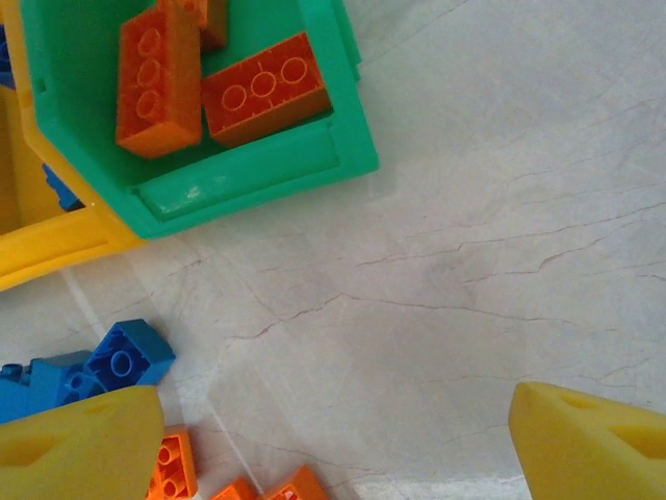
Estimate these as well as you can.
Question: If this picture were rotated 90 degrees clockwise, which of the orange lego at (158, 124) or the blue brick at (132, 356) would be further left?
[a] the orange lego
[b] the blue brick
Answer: b

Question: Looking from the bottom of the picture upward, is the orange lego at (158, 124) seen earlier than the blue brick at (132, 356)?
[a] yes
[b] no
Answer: b

